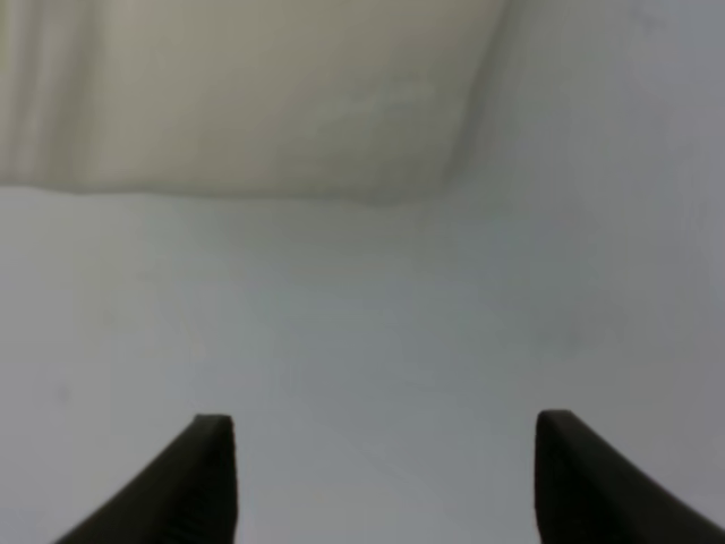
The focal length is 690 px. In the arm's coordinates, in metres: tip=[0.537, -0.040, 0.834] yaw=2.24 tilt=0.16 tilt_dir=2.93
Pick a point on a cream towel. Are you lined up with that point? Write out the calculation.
Cream towel: at (249, 90)
Spot straight below the gripper: (326, 284)
Offset right in the image ≈ -0.021 m
Offset up in the image ≈ 0.056 m
Image right, in the arm's axes = (cos(yaw), sin(yaw)) = (cos(2.24), sin(2.24)) = (-0.620, 0.784)
Image up, in the arm's axes = (-sin(yaw), cos(yaw)) = (-0.784, -0.620)
Move = offset right · image right + offset up · image up = -0.021 · (-0.620, 0.784) + 0.056 · (-0.784, -0.620) = (-0.031, -0.051) m
Goal = tip + move = (0.537, -0.040) + (-0.031, -0.051) = (0.506, -0.091) m
Distance to move = √((-0.031)² + (-0.051)²) = 0.060 m
Lined up (within 0.02 m)? 0.060 ≥ 0.02, so no
